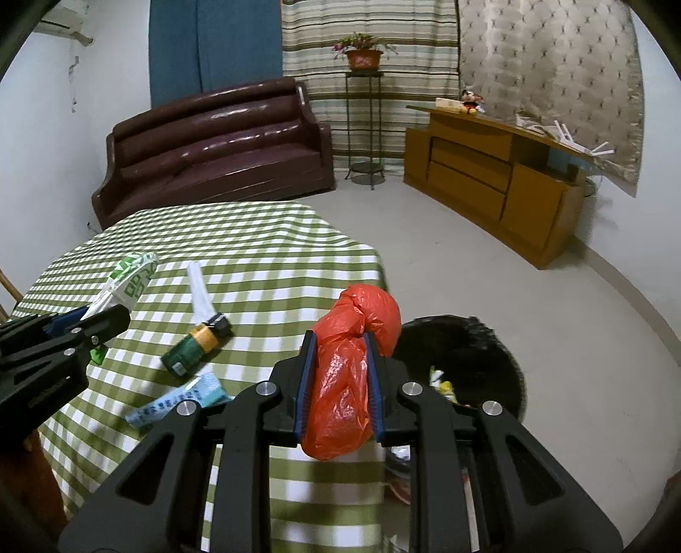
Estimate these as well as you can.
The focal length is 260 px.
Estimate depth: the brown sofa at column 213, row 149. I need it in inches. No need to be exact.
67 inches
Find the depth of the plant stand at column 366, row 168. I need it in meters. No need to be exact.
2.00 meters
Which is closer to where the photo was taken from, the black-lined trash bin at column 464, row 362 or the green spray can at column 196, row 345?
The green spray can
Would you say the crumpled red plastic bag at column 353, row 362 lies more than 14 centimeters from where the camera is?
No
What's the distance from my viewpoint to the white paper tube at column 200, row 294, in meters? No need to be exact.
0.24 meters
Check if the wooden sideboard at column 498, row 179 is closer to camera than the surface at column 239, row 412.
No
